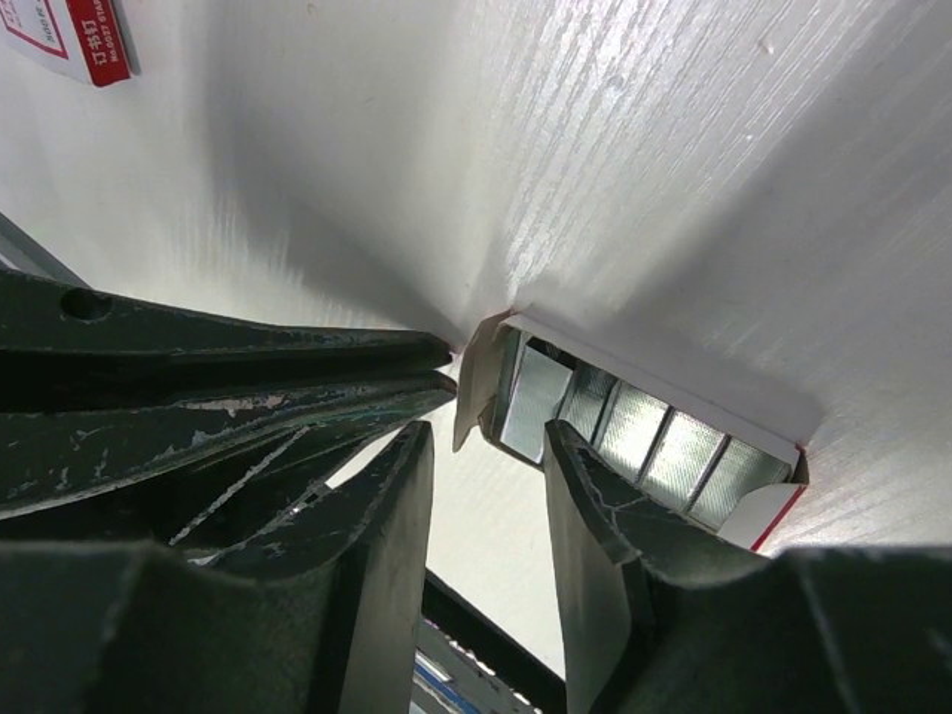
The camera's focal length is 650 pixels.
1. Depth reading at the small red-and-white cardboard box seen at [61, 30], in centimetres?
15.7 centimeters.
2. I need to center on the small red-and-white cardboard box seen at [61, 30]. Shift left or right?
Left.
